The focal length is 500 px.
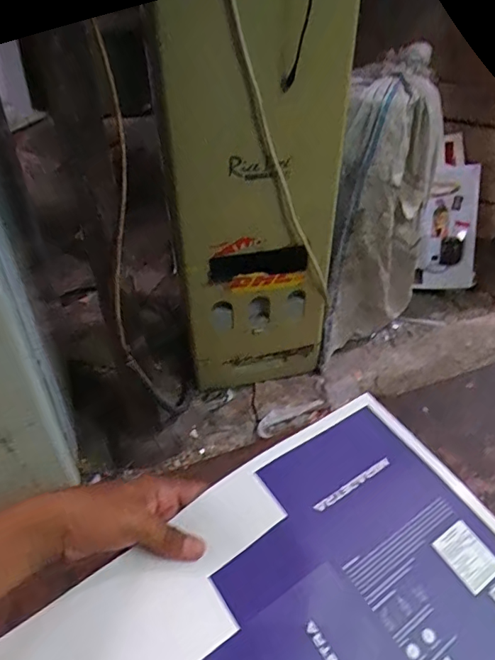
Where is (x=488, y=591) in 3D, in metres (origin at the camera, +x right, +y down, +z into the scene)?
(0.191, 0.208, 0.397)

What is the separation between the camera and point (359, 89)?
2.769ft

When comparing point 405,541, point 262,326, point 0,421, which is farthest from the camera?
point 262,326

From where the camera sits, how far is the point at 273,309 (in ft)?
3.172

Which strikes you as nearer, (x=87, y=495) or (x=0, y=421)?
(x=87, y=495)

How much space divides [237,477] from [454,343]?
88.2 cm

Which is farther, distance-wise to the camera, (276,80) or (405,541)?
(276,80)

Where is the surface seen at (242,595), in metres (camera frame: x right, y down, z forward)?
(-0.004, 0.203, 0.384)

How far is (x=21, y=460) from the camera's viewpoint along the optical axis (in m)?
0.727

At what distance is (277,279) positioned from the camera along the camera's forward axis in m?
0.919

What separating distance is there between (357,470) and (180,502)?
0.160 m

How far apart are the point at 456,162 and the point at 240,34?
0.863 m

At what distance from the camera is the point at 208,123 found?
0.719 meters

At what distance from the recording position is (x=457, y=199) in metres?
1.262

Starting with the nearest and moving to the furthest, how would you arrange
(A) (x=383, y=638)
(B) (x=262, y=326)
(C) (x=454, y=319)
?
(A) (x=383, y=638), (B) (x=262, y=326), (C) (x=454, y=319)

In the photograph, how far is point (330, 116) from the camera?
0.748m

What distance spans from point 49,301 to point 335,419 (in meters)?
0.994

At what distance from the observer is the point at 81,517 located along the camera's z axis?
392 millimetres

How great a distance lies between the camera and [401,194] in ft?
3.055

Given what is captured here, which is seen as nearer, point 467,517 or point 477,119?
point 467,517

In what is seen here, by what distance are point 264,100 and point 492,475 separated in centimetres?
74.6

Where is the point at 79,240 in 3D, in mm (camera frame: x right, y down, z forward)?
(-477, -254, 1414)

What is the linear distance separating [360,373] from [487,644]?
0.742 m
